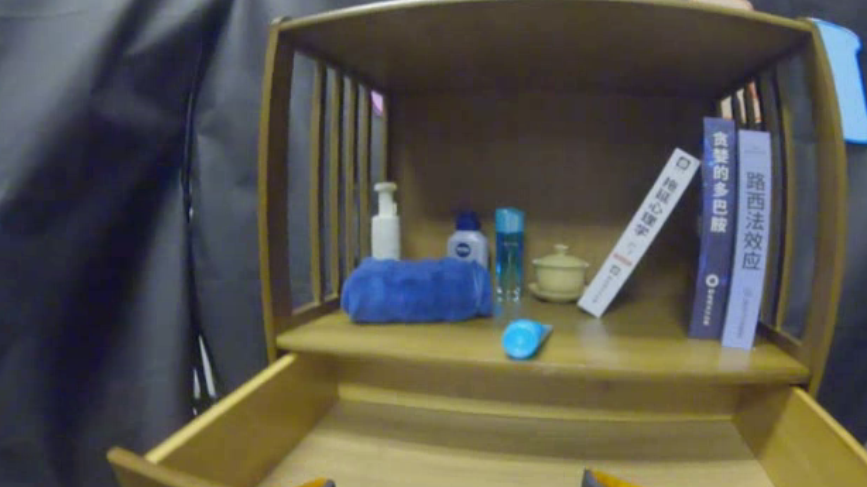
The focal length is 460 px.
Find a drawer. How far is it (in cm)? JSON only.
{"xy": [453, 455], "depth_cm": 44.1}
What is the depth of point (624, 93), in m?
0.630
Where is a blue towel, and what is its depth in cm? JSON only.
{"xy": [397, 288], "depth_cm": 50.7}
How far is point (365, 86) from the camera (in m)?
0.625
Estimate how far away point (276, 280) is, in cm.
45.2
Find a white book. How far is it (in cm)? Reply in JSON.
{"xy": [679, 172], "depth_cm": 47.8}
